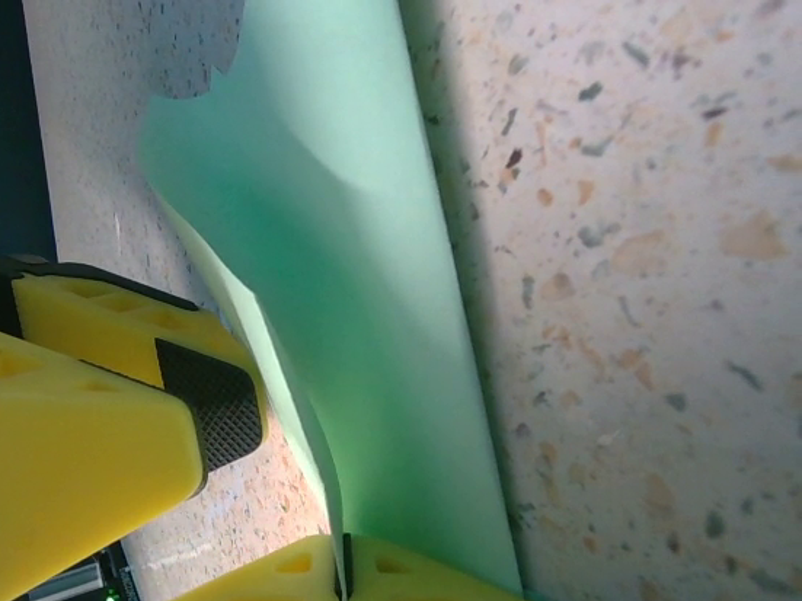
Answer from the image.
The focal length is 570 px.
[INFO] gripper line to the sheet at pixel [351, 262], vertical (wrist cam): Up by 1.8 inches.
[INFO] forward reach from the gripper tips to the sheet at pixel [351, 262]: 0.7 inches.
